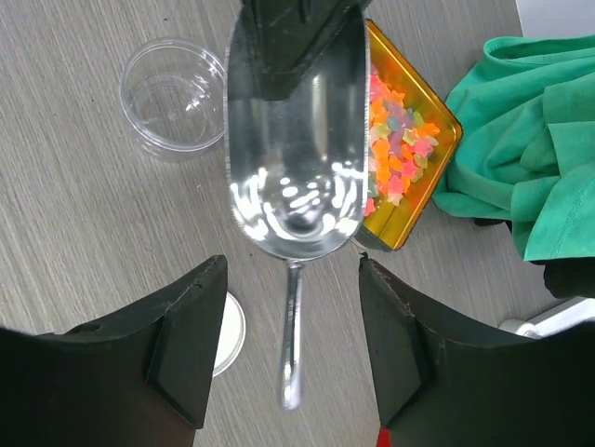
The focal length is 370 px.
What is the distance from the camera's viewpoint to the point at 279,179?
156 millimetres

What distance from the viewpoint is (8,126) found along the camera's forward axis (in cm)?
27.2

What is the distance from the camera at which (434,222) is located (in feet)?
1.482

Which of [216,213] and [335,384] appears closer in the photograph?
[216,213]

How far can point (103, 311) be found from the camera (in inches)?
11.65

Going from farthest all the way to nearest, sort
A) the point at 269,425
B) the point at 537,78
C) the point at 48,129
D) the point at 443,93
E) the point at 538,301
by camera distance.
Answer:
the point at 538,301, the point at 443,93, the point at 537,78, the point at 269,425, the point at 48,129

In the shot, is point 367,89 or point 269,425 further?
point 269,425

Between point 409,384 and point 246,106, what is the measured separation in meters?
0.120

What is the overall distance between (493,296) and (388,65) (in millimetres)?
335

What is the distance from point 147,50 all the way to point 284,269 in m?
0.234

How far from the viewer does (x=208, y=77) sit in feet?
1.103

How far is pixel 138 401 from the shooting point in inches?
2.74

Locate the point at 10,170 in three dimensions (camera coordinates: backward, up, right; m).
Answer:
(-0.272, 0.039, -0.218)

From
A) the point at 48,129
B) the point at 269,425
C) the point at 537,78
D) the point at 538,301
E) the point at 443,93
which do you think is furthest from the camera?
the point at 538,301

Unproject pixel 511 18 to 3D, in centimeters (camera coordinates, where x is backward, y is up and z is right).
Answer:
(-52.5, 29.8, 31.0)

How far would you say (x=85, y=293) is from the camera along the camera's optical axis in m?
0.291

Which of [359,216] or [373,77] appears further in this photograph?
[373,77]

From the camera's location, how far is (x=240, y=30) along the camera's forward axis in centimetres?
14.2

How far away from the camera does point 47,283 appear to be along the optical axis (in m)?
0.280

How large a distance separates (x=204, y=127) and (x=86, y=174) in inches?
4.20

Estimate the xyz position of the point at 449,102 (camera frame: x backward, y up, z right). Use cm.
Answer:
(-45.7, 15.2, 19.0)

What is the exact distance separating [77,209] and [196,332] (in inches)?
9.55

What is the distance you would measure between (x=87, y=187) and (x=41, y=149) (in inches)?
1.68
